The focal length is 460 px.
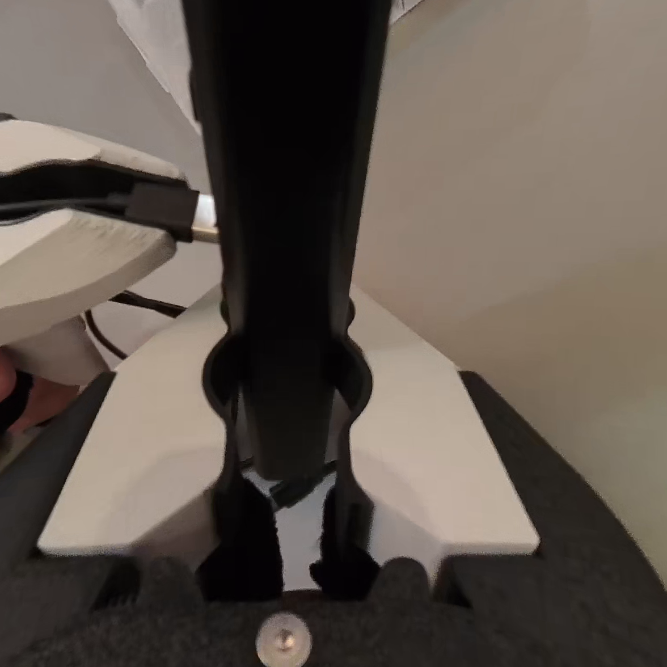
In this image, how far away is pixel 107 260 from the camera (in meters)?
0.095

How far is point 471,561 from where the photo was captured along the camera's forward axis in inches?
2.52

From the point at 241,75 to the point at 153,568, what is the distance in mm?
65

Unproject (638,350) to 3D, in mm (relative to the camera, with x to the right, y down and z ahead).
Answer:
(114, 6, 186)

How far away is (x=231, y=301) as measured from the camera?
0.091 m

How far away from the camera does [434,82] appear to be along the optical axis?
0.266m

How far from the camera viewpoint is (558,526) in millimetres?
69

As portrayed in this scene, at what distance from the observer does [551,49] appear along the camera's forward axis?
25.0 centimetres

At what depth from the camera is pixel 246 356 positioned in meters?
0.101

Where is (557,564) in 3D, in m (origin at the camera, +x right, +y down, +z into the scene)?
(0.029, 0.030, 0.064)

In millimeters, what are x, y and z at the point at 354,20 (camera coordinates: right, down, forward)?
(2, -37, 54)

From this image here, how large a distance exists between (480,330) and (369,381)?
126 millimetres

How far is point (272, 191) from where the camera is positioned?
2.75 inches

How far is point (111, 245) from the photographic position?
9.5 centimetres
